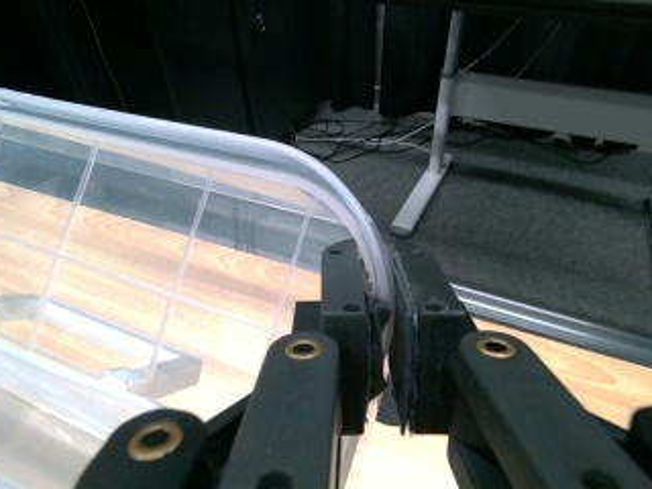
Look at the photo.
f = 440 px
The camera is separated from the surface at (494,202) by 153 centimeters.
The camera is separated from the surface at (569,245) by 136 centimeters.
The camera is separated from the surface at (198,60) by 139 centimeters.
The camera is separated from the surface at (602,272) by 127 centimeters.
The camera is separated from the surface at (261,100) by 154 centimeters.
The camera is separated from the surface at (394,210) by 150 centimeters.
